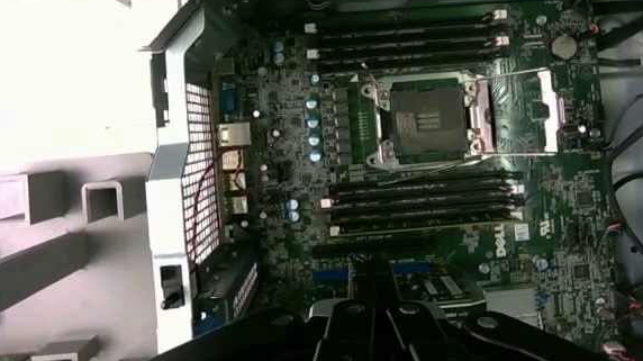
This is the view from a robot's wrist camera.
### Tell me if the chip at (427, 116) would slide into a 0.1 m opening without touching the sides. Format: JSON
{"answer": true}

